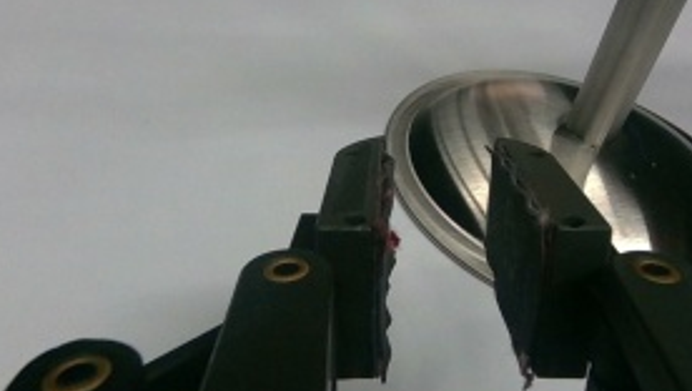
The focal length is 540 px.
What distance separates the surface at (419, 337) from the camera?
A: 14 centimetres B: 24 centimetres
A: 14 centimetres
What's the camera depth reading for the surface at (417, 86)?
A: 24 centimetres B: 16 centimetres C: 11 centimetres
A: 24 centimetres
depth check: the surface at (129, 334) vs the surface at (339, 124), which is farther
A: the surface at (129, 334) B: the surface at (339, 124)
B: the surface at (339, 124)
